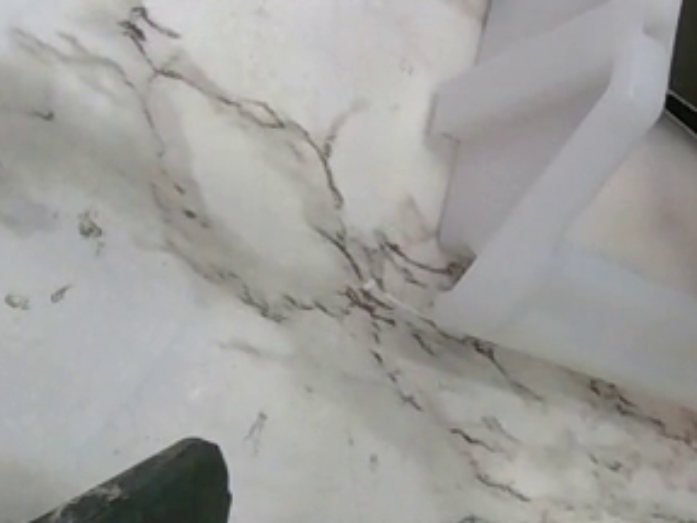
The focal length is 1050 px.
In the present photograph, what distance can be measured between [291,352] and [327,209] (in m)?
0.035

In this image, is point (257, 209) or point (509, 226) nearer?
point (509, 226)

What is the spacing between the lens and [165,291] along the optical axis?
9.09 inches

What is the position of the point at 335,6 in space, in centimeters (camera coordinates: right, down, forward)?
(-0.2, -6.0, 25.9)

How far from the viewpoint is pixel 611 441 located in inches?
11.02

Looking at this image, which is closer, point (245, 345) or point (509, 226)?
point (509, 226)

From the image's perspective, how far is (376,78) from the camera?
262mm

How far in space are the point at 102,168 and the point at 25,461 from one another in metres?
0.060

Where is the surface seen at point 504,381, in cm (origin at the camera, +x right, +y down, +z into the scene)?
(4.0, 3.1, 26.7)

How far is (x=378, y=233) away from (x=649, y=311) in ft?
0.221

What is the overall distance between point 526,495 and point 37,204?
0.134 metres

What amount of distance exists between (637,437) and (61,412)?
0.500 ft

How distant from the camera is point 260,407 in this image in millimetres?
237

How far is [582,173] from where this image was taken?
20.5 cm

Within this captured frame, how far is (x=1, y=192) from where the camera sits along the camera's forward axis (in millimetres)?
220

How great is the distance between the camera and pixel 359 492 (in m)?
0.244

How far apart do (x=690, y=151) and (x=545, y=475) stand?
0.111 meters

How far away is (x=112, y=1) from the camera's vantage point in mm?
235

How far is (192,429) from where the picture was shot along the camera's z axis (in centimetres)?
22.9

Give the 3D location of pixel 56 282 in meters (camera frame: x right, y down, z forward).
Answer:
(-0.056, 0.005, 0.222)
